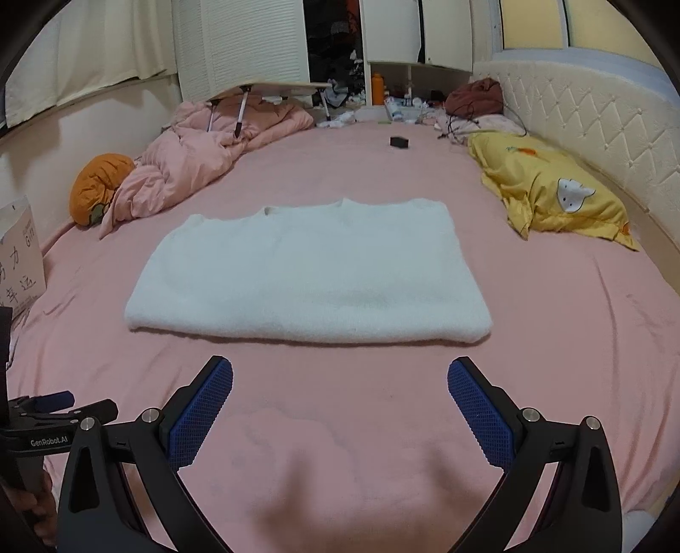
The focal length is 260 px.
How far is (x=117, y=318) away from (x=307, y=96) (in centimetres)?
154.1

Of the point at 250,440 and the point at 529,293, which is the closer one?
the point at 250,440

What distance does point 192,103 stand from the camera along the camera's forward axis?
933 mm

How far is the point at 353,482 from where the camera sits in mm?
166

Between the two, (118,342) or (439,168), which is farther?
(439,168)

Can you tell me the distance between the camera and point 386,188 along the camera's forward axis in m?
0.548

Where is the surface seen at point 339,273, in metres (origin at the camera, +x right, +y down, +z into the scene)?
(0.001, -0.015, 0.325)

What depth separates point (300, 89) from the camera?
3.471 ft

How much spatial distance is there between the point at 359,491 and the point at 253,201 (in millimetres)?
572

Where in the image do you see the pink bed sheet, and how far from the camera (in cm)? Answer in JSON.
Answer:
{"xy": [552, 340], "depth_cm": 23.3}

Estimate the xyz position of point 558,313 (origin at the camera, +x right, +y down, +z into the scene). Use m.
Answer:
(0.297, 0.038, 0.259)

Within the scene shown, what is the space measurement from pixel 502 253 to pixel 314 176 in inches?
18.97

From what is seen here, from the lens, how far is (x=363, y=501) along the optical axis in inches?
6.01

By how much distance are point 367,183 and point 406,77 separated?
4.344ft

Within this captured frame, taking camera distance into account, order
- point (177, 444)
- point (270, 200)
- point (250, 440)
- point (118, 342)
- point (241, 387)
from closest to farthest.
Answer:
point (177, 444) < point (250, 440) < point (241, 387) < point (118, 342) < point (270, 200)

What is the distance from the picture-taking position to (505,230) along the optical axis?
0.409m

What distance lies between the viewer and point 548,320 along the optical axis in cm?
25.6

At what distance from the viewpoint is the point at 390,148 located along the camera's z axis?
0.804 metres
